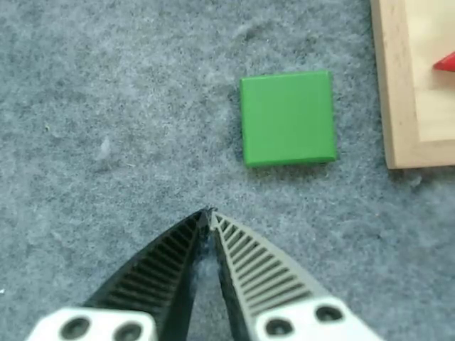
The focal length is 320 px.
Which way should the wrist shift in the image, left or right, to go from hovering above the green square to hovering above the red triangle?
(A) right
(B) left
(A) right

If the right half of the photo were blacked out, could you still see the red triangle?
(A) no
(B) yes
(A) no

